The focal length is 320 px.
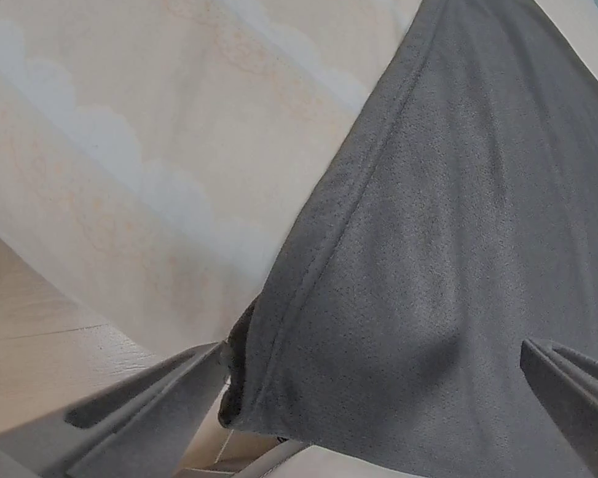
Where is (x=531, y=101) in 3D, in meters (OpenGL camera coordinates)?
(0.164, 0.097, -0.174)

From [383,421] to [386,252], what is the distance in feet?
0.206

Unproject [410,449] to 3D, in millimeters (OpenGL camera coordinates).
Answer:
(39, -84, -110)

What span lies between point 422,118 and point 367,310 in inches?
3.52

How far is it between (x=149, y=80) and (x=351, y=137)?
75 millimetres

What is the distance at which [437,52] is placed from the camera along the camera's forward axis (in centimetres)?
14.4

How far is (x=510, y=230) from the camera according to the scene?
14.1 centimetres

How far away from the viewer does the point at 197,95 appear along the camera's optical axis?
101 mm

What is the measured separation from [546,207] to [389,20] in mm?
149

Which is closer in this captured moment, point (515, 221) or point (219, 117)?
point (219, 117)

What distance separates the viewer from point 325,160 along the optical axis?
11.6 centimetres

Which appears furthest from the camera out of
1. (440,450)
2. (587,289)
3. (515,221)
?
(587,289)

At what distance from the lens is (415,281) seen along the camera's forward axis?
0.384 ft

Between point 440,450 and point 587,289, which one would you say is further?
point 587,289

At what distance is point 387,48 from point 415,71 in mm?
19

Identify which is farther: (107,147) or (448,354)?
(448,354)

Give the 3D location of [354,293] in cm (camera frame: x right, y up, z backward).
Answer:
(1.9, -1.9, -10.8)

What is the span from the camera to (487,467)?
12.0 cm

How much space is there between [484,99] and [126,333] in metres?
0.204

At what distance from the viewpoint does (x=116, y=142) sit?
0.092 metres

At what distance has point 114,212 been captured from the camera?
3.67 inches

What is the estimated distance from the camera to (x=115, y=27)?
9.2 centimetres

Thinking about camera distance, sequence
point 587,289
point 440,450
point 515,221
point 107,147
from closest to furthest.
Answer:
point 107,147 → point 440,450 → point 515,221 → point 587,289
